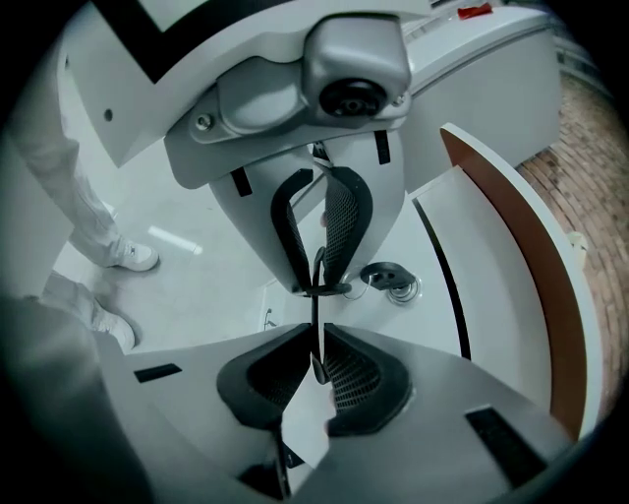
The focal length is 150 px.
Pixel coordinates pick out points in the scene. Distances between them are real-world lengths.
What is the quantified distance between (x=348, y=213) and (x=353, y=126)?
5.9 centimetres

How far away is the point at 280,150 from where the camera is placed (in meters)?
0.07

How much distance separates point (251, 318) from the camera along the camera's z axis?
0.58 metres

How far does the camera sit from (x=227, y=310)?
0.54m

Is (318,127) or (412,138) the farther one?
(412,138)

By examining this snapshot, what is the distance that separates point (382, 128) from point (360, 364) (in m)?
0.12

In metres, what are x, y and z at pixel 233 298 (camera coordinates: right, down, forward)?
(-0.345, 0.196, 0.571)

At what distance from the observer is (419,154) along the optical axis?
14.92 inches

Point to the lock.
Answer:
[394,281]

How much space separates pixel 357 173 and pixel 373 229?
1.67 inches

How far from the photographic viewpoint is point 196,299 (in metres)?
0.48

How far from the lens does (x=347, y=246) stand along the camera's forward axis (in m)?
0.11

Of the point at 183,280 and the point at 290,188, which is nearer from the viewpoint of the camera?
the point at 290,188

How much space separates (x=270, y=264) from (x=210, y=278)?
595 millimetres

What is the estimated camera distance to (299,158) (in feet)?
0.26

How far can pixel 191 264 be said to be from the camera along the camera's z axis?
0.51 meters

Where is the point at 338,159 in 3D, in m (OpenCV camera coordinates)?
(0.014, -0.056, 0.082)

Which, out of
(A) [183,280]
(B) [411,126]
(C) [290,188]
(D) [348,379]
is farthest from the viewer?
(A) [183,280]
